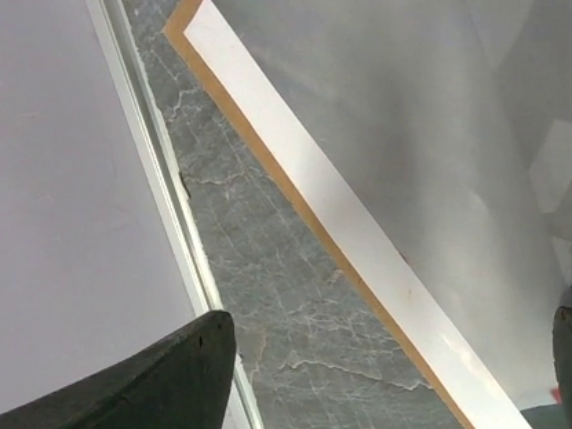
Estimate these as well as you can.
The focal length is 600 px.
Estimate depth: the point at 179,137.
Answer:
~20.9 centimetres
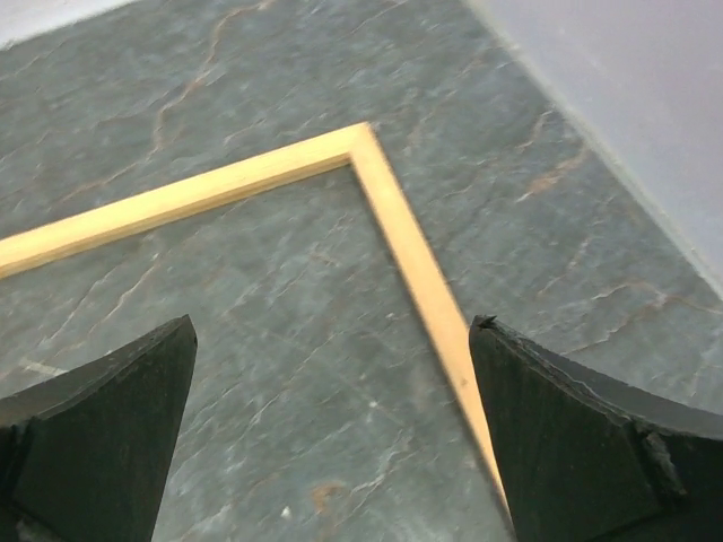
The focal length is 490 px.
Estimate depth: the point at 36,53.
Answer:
~39.8 centimetres
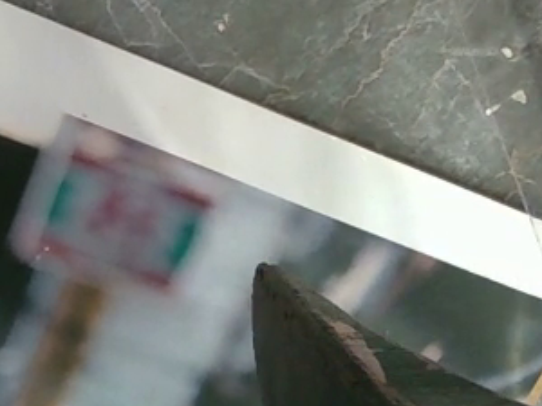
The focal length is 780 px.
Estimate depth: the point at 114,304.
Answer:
~17.4 centimetres
